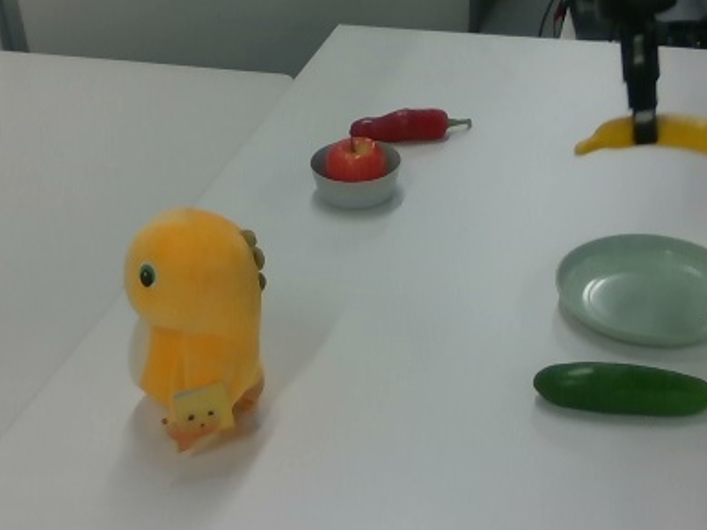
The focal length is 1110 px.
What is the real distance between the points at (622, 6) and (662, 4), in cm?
3.7
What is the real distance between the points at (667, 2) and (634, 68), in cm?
6.7
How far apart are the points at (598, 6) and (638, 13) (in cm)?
4.4
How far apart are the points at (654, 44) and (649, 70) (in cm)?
4.4
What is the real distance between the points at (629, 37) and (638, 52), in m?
0.02
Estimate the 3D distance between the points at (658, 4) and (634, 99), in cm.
8.9
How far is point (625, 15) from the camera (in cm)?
104.8
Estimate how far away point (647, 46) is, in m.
1.05
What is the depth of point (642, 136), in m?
1.11
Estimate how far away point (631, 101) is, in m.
1.07
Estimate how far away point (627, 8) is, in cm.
104.5
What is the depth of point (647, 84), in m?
1.05
